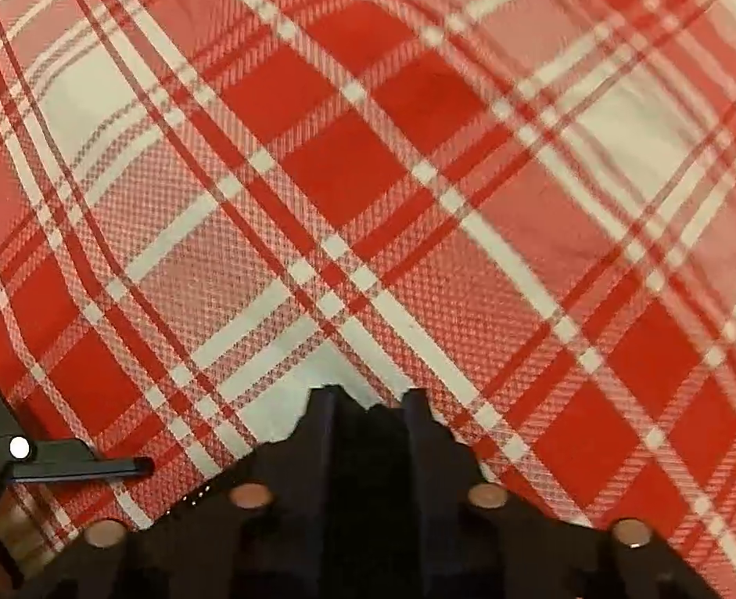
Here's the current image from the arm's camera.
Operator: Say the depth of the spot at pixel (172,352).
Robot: roughly 15.8 centimeters
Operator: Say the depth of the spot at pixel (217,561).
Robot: roughly 6.4 centimeters
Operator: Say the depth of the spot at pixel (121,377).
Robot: roughly 15.8 centimeters
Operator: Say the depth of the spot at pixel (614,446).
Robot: roughly 14.9 centimeters
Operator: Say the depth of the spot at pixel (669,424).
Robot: roughly 14.9 centimeters
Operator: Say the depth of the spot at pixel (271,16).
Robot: roughly 17.0 centimeters
